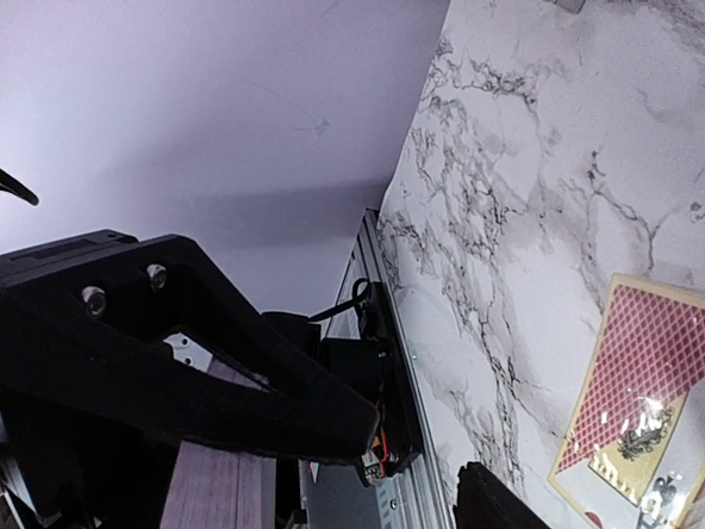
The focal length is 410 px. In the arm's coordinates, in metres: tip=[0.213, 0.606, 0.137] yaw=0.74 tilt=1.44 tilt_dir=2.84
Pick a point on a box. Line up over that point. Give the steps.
Box: pixel (636, 467)
Spot straight below the gripper: (332, 491)
Error right in the picture ≈ 0.014 m
Error up in the picture ≈ -0.005 m (measured parallel to the ground, though from here the point appears above the landing spot)
Picture right, in the arm's axes = (cos(yaw), sin(yaw)) = (cos(0.74), sin(0.74)) = (0.738, 0.674)
Picture up, in the arm's axes = (-sin(yaw), cos(yaw)) = (-0.674, 0.738)
Move = error right * picture right + error up * picture up = 0.014 * (0.738, 0.674) + (-0.005) * (-0.674, 0.738) = (0.014, 0.006) m
New position = tip + move = (0.213, 0.606) + (0.014, 0.006) = (0.227, 0.612) m
Length of the move = sqrt(0.014^2 + 0.006^2) = 0.015 m
Already lined up (within 0.02 m)? 0.015 < 0.02, so yes
